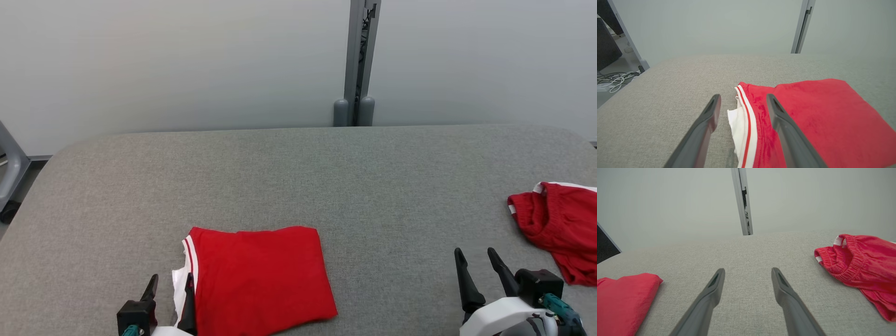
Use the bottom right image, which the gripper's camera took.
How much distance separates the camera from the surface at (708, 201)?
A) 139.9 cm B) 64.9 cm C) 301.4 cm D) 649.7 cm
B) 64.9 cm
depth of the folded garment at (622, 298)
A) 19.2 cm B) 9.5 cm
A) 19.2 cm
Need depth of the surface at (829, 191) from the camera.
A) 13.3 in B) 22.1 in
B) 22.1 in
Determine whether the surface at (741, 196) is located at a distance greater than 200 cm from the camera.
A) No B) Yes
A) No
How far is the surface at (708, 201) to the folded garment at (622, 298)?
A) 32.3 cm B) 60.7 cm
B) 60.7 cm
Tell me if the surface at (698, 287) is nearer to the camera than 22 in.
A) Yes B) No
A) Yes
